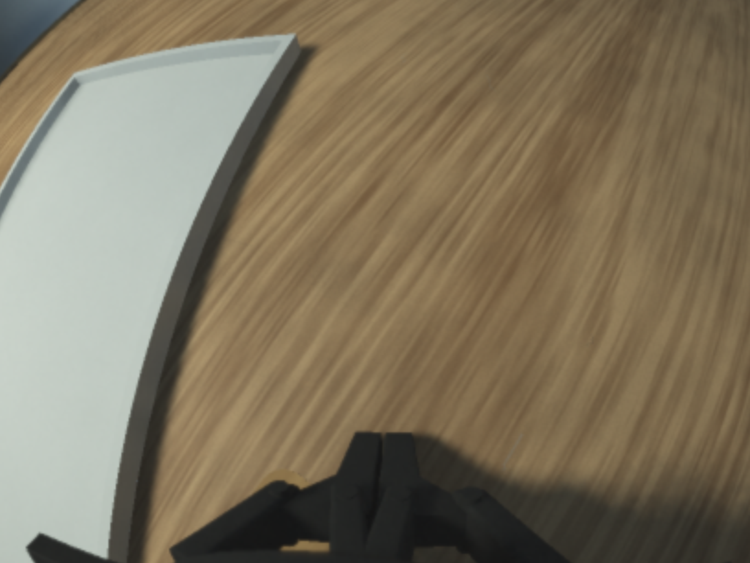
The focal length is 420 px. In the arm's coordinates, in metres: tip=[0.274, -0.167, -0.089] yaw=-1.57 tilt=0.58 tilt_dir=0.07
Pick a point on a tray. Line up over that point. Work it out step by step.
Tray: pixel (81, 313)
Where the gripper would land: (385, 447)
Offset right in the image: about -0.128 m
Offset up in the image: about 0.041 m
Image right, in the arm's axes = (cos(yaw), sin(yaw)) = (cos(-1.57), sin(-1.57)) = (0.001, -1.000)
Image up, in the arm's axes = (-sin(yaw), cos(yaw)) = (1.000, 0.001)
Move = offset right * image right + offset up * image up = -0.128 * (0.001, -1.000) + 0.041 * (1.000, 0.001) = (0.041, 0.128) m
New position = tip + move = (0.274, -0.167) + (0.041, 0.128) = (0.315, -0.039) m
Distance to move = sqrt(0.041^2 + 0.128^2) = 0.134 m
Lined up to begin with (within 0.02 m)? 0.134 >= 0.02, so no
